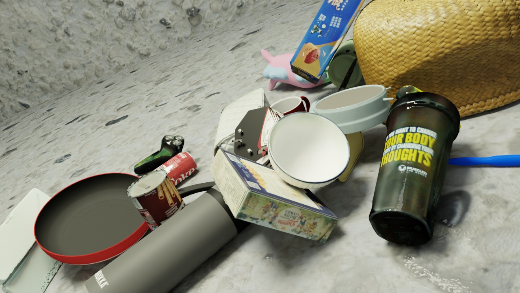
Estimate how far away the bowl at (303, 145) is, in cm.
54.7
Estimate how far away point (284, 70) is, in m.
0.93
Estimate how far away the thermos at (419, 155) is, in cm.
48.7
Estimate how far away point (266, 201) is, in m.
0.50
